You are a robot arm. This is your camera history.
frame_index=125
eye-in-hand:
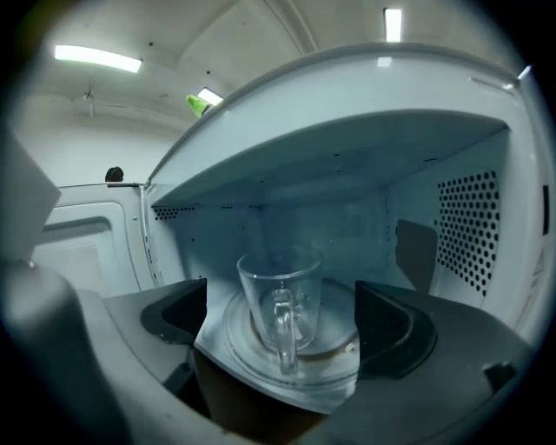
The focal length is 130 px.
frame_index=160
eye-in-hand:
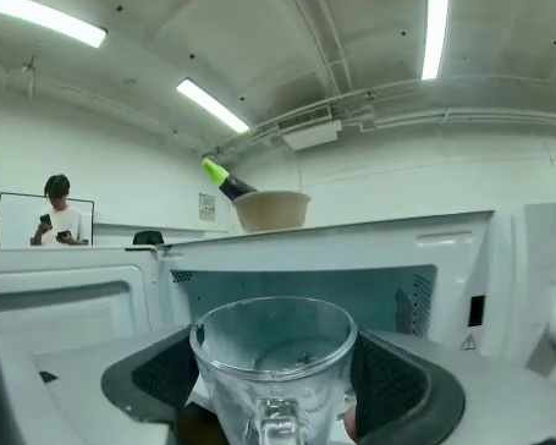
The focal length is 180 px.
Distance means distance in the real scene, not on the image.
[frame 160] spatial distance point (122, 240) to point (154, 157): 5.0 ft
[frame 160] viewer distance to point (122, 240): 7.7 ft
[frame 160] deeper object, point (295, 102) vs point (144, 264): Point (295, 102)
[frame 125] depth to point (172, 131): 7.1 ft
